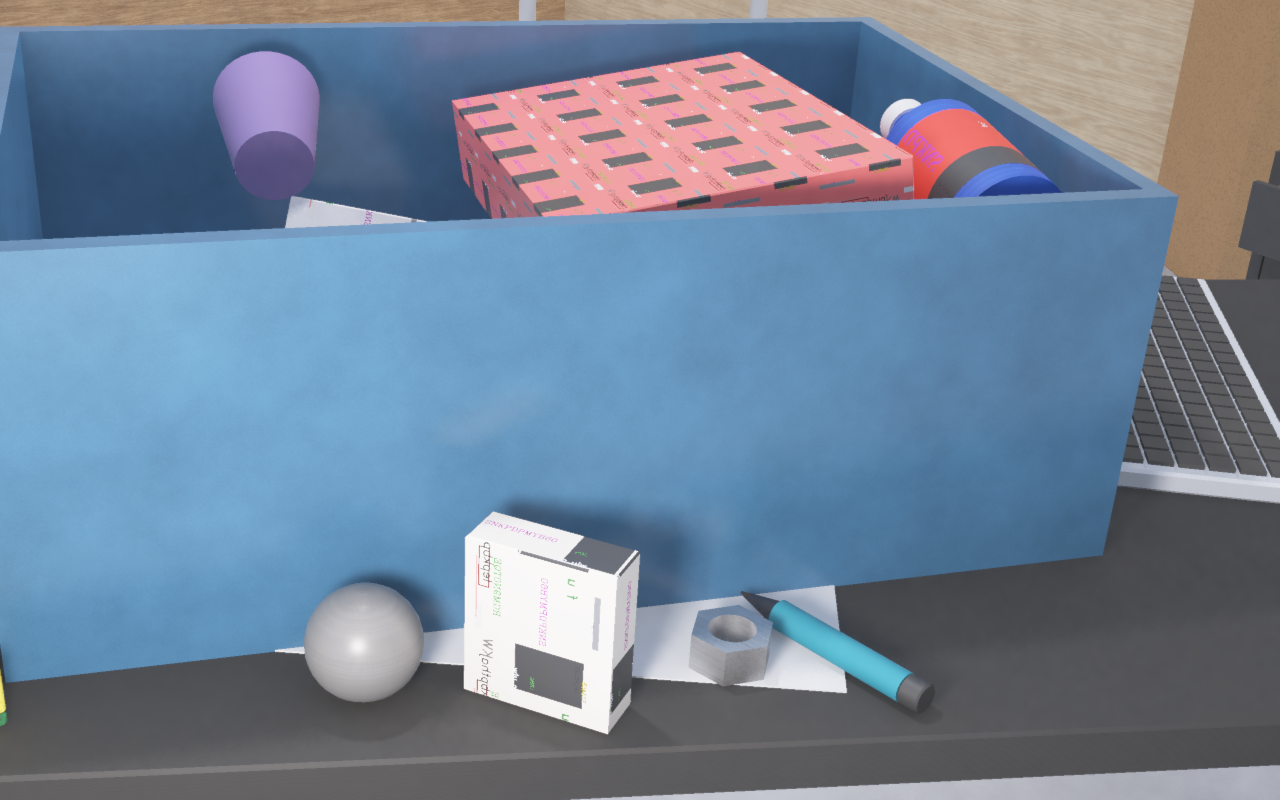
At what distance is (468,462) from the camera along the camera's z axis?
79.8cm

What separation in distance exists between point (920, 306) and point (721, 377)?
11.0 cm

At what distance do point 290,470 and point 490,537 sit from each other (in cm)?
10.3

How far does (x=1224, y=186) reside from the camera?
10.874 feet

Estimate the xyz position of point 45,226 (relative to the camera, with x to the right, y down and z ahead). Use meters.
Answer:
(-0.394, -0.115, 1.074)

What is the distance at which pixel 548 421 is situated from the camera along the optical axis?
2.627 ft

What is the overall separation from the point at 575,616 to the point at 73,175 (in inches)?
20.82

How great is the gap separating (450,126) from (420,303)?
398 mm

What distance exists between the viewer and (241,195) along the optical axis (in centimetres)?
110.3

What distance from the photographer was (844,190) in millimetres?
859

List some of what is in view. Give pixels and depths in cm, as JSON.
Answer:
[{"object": "marker", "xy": [845, 652], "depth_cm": 81.7}, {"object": "nut", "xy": [730, 645], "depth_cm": 80.4}]

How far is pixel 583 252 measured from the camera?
2.513 feet

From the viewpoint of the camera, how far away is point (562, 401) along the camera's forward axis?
798 millimetres

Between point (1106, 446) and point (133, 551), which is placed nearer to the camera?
point (133, 551)

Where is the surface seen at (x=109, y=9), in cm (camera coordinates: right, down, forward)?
(-138.9, -102.3, 424.5)

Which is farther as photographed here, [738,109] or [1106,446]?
[738,109]

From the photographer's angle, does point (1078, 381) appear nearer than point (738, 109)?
Yes

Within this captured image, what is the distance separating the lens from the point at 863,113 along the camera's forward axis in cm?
118.5
